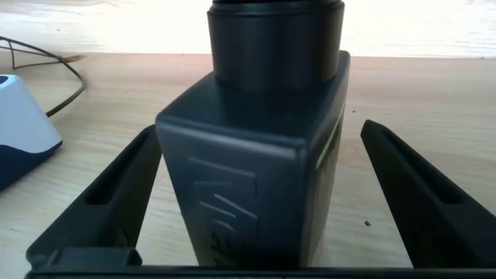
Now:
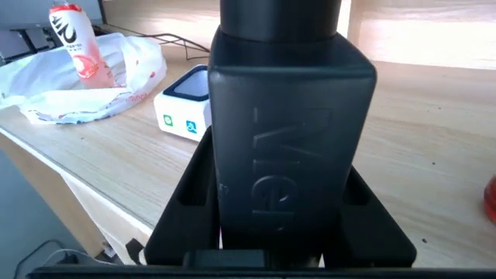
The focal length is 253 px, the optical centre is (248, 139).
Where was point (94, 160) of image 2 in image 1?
out of view
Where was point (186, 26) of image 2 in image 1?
[12, 20]
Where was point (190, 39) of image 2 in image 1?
[25, 40]
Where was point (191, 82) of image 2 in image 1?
out of view
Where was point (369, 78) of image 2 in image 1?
on the gripper
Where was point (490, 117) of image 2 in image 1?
[417, 121]
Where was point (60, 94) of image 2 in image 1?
out of view
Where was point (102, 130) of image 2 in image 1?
out of view
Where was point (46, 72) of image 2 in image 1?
out of view
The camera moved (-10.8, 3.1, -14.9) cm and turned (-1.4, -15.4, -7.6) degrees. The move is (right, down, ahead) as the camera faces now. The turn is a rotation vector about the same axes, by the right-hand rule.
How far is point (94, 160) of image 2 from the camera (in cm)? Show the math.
Match in image 1: out of view, so can't triangulate
Depth by eye ≈ 35.5 cm
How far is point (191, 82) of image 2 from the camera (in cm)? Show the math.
Match in image 1: out of view, so can't triangulate
Depth by eye ≈ 37.7 cm
